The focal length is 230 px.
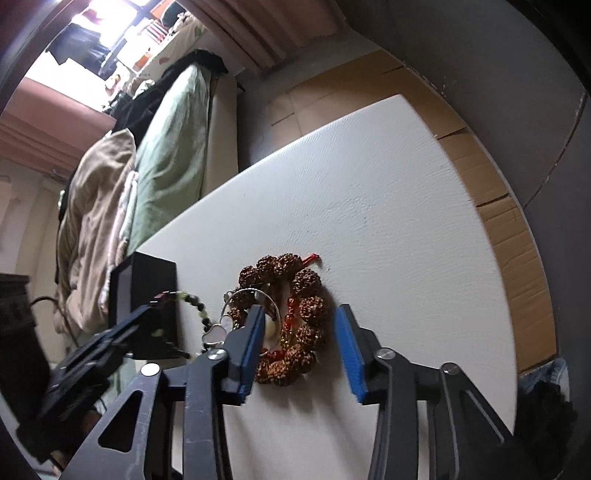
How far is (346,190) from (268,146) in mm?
870

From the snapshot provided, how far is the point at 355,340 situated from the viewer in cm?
8.8

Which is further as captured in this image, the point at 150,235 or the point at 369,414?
the point at 150,235

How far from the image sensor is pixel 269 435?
0.460 ft

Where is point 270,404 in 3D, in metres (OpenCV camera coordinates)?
(-0.021, 0.116, 0.148)

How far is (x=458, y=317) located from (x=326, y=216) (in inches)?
4.35

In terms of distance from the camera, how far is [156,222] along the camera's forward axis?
410 mm

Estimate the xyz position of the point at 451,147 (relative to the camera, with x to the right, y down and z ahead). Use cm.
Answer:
(46.3, -32.0, 51.5)

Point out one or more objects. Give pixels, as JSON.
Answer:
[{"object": "brown bracelet", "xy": [310, 310]}]

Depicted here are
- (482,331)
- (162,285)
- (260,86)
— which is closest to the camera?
(482,331)

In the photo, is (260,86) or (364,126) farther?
(260,86)

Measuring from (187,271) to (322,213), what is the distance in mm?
165

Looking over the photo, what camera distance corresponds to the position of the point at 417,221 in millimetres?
125

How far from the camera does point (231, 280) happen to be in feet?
0.64

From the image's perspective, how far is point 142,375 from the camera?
6.0 centimetres

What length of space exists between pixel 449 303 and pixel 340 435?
111 mm

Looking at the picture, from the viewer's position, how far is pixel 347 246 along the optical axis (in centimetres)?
14.7

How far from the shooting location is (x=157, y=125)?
1.819 feet
